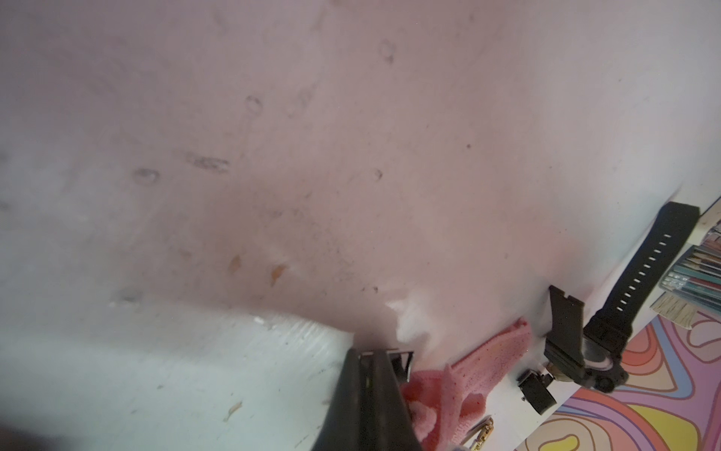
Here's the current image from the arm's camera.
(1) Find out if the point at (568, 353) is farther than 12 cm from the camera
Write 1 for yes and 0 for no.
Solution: 1
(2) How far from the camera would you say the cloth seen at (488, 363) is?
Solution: I'd estimate 19.9 cm.
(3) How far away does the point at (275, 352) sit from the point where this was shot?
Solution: 9.3 cm, roughly.
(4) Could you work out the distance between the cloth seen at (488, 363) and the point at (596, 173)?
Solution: It comes to 14.7 cm.
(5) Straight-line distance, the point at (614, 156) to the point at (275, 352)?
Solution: Looks like 18.5 cm.
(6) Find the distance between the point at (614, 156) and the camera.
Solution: It's roughly 13.1 cm from the lens.
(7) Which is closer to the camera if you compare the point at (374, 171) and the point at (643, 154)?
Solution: That would be the point at (374, 171).
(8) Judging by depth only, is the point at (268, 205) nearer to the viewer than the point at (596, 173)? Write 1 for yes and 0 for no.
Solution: 1
